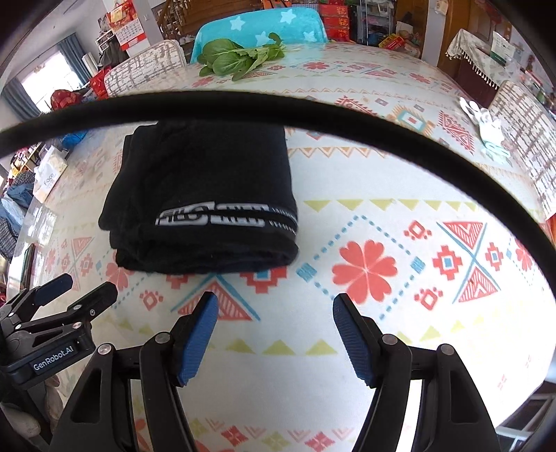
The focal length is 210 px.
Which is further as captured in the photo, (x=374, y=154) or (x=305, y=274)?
(x=374, y=154)

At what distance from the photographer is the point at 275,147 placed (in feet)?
0.512

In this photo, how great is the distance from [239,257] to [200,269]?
0.042 m

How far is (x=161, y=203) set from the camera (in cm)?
13.6

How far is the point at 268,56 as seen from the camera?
35.5 centimetres

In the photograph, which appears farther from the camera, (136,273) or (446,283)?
(136,273)

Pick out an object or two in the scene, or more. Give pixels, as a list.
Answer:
- black cable [278, 108]

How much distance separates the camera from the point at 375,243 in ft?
0.540

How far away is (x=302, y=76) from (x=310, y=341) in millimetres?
406

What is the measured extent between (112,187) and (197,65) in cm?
54.9

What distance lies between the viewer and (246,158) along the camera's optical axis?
5.64 inches

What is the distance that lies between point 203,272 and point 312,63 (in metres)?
0.450

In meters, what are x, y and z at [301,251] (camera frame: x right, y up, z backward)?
(0.021, -0.010, -0.171)

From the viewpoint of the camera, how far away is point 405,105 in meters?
0.242

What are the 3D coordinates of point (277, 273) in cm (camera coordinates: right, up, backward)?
(0.2, -2.7, -16.7)

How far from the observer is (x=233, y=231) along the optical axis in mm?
119

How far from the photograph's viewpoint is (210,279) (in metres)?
0.172
